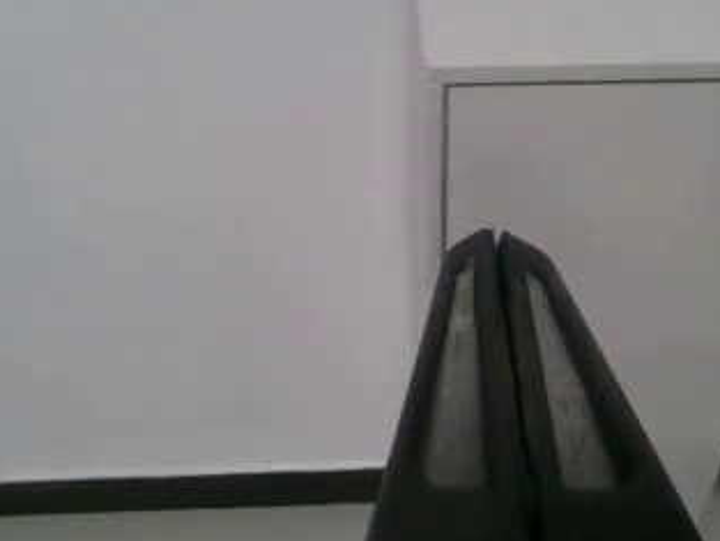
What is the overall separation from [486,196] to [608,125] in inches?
3.56

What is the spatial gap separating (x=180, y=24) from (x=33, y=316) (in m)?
0.444

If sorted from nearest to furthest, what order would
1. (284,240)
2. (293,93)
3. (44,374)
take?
(293,93), (284,240), (44,374)

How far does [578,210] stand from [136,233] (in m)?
0.576

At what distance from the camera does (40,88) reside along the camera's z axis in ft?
2.662

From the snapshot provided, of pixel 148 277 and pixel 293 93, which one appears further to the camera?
pixel 148 277

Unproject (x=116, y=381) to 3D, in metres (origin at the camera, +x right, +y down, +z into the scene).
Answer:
(-0.329, 0.151, 1.061)

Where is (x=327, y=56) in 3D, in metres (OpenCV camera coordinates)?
(-0.031, -0.216, 0.779)

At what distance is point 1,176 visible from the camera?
87.4 centimetres

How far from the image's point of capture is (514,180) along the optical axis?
494 millimetres

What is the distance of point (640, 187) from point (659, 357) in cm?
17.5

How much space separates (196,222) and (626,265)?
529mm

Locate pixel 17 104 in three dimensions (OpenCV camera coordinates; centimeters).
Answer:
(-35.2, -17.1, 82.3)

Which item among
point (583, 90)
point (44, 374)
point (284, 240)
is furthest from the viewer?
point (44, 374)

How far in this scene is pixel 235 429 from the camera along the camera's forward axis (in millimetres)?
1117

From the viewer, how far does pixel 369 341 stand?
1010 mm

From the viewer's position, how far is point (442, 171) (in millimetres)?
484

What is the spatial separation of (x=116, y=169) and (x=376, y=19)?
1.091 ft

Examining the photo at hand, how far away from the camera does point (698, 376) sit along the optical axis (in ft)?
2.034

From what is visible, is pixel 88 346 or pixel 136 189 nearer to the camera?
pixel 136 189

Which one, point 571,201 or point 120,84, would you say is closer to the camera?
point 571,201

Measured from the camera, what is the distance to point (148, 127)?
0.834 meters

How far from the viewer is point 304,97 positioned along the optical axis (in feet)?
2.649
